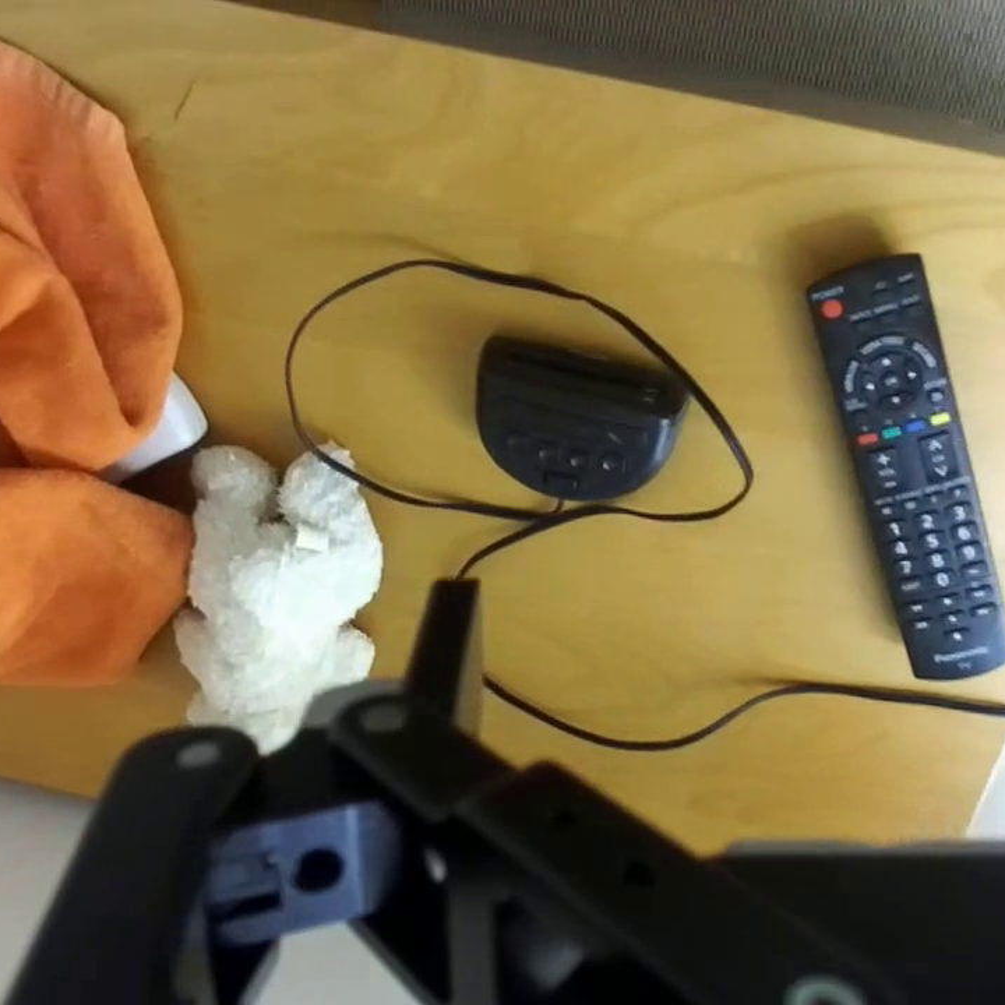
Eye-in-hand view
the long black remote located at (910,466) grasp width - 48 mm
